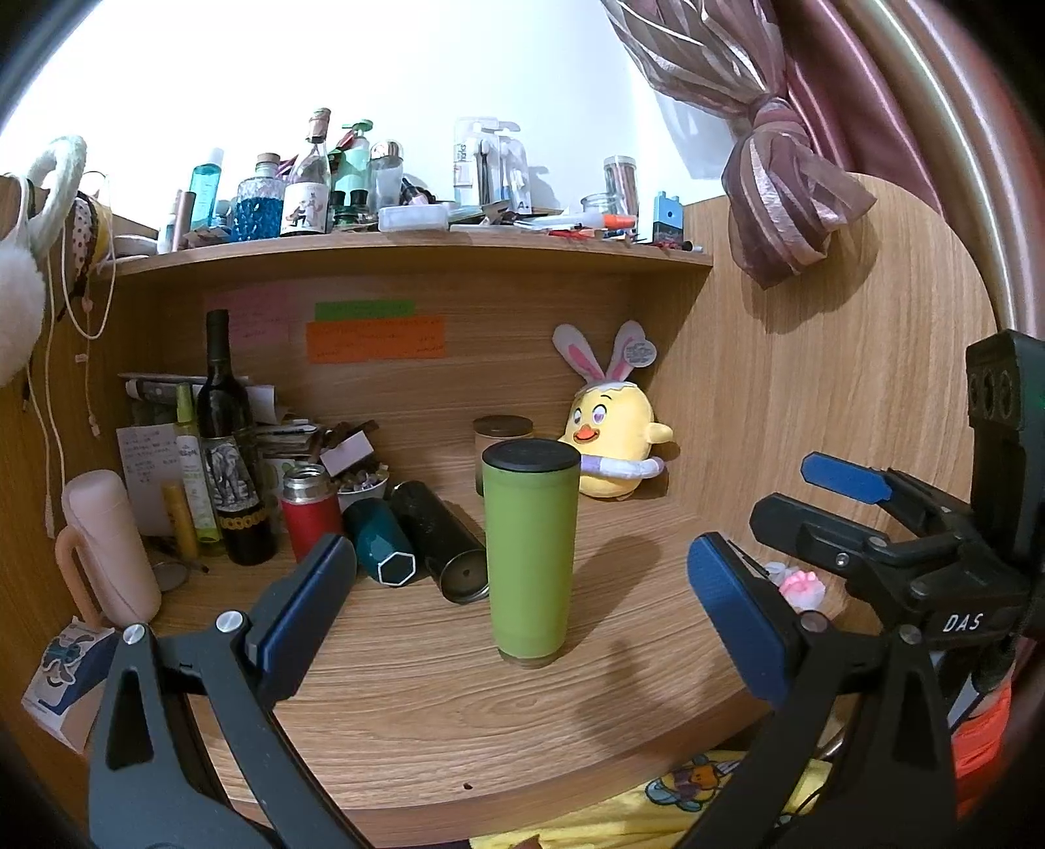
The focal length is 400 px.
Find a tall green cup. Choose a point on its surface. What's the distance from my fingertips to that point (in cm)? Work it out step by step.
Where the fingertips would meet: pixel (521, 529), depth ~ 13.1 cm
Tall green cup: pixel (531, 552), depth ~ 25.3 cm
Forward = object depth - fingertip depth = 25.3 - 13.1 = 12.2 cm
Right of the fingertips ~ 0.6 cm
Down from the fingertips ~ 4.9 cm
Distance = sqrt(forward**2 + right**2 + down**2) = sqrt(12.2**2 + 0.6**2 + 4.9**2) = 13.2 cm
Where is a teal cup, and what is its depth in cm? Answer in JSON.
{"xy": [383, 543], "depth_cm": 37.9}
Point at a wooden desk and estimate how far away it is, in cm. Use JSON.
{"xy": [418, 706], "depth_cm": 23.9}
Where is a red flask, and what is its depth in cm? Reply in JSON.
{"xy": [312, 516], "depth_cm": 34.0}
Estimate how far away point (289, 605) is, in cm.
7.2
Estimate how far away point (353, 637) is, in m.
0.305
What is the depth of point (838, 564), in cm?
9.7
